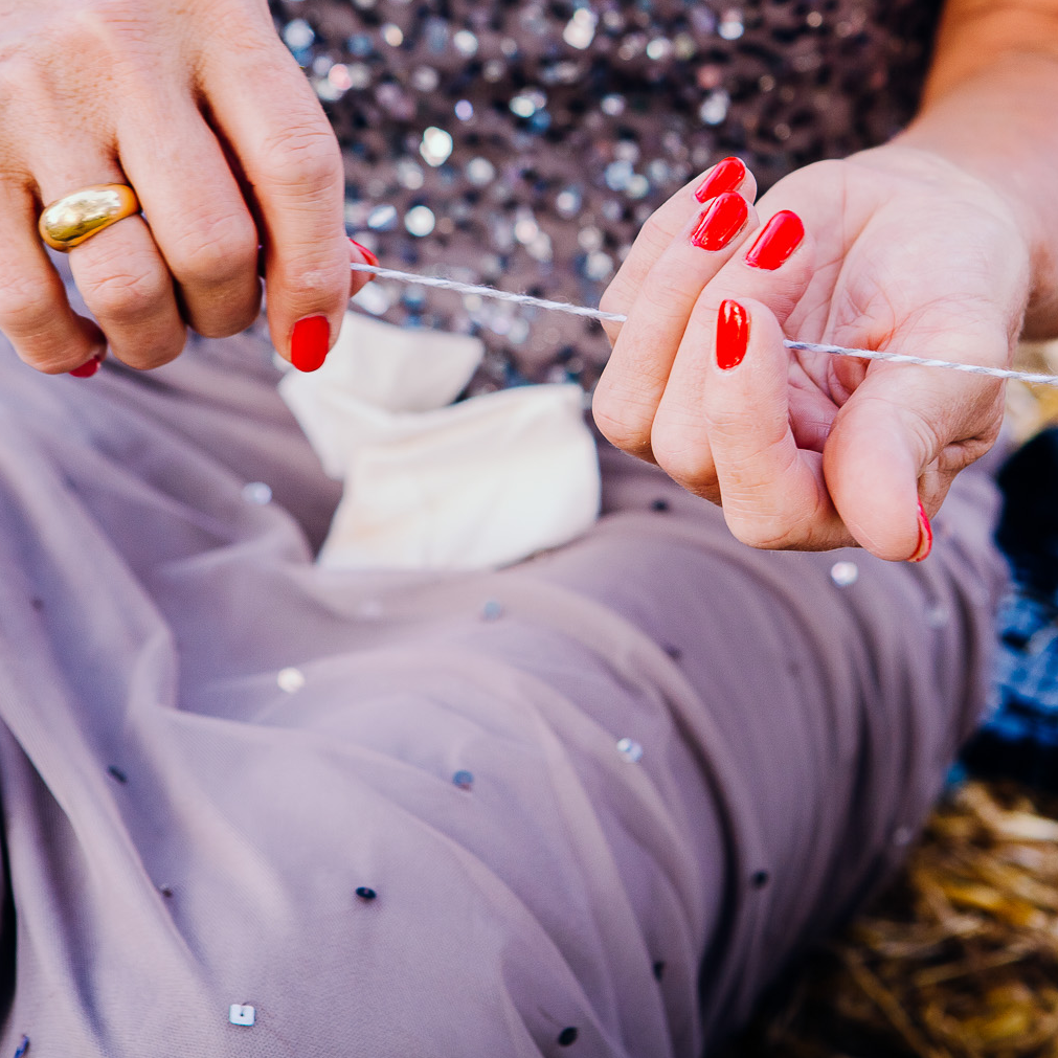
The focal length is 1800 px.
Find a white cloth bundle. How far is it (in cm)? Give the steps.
Location: (442, 453)
Endpoints: (278, 386), (597, 516)
Span in the image = sqrt((597 - 278)**2 + (516 - 386)**2) = 344 px
Actual span ~ 9.7 cm
Distance from the camera = focal length * actual span / span in the image = 1800 * 9.7 / 344 = 50.8 cm
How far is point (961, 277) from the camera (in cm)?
42.0
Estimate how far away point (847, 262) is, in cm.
43.7
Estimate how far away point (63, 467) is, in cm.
49.5
